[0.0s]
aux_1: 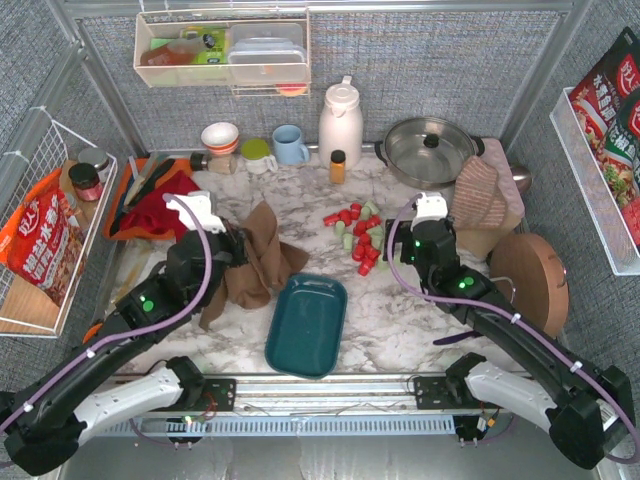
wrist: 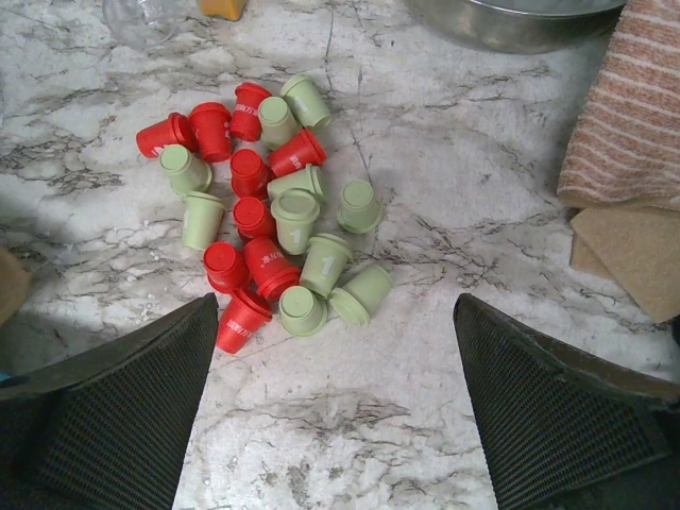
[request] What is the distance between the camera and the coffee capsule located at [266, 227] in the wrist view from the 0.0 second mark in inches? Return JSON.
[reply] {"result_in": 12.5}
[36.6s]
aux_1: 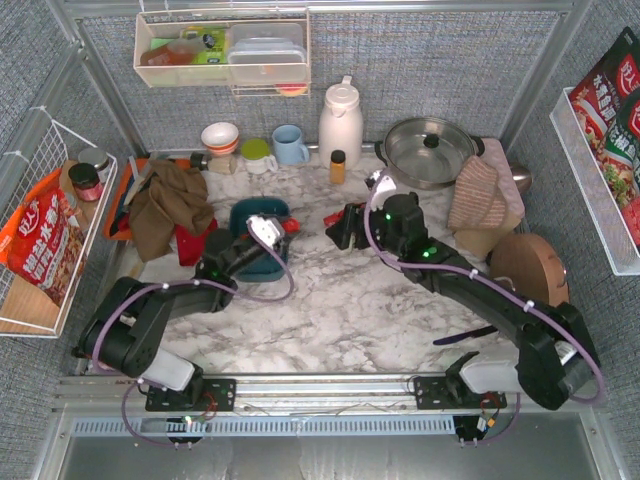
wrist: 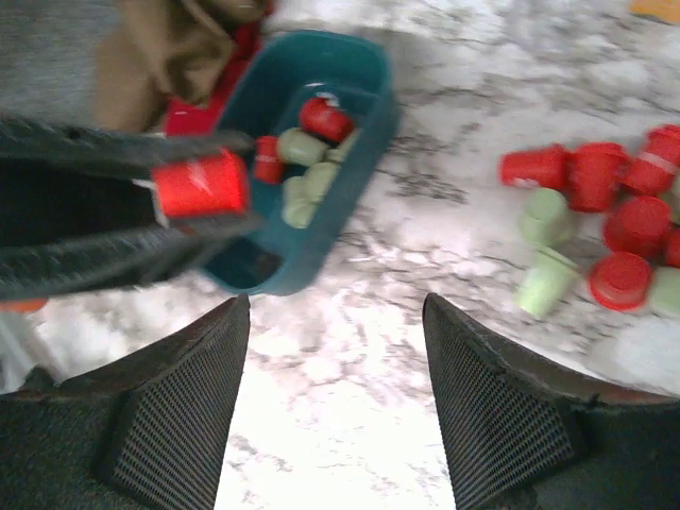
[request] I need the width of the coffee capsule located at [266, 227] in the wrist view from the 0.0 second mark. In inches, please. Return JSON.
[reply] {"result_in": 1.1}
